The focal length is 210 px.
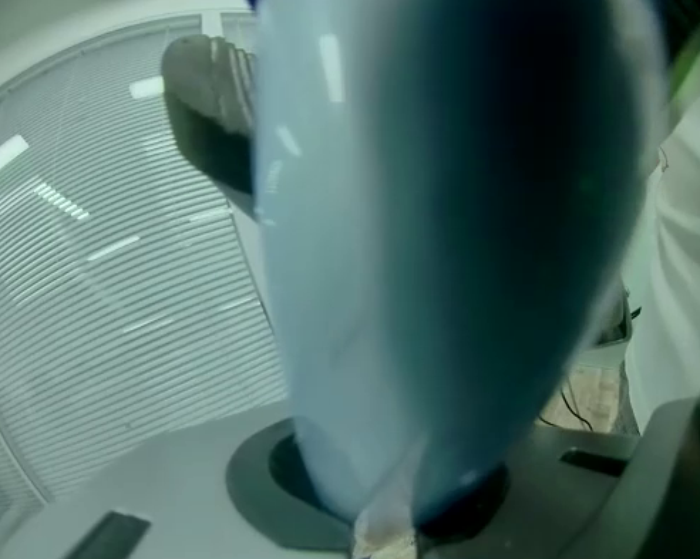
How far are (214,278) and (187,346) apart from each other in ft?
0.728

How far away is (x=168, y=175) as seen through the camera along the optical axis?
1.734ft

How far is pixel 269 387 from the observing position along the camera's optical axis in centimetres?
62.2

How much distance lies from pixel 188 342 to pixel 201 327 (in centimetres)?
6.0

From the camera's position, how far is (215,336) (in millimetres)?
575

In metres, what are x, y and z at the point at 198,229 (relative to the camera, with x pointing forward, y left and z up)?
(0.570, 0.458, 0.152)

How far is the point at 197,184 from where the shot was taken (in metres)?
0.569

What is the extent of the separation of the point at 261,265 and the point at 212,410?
501mm

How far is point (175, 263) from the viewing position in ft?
1.771

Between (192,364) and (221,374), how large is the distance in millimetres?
92

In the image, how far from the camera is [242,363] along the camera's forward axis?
597mm

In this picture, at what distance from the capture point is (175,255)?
21.28 inches

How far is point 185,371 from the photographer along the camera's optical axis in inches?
20.97

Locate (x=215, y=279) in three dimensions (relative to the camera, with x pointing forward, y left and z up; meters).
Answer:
(0.587, 0.402, 0.001)
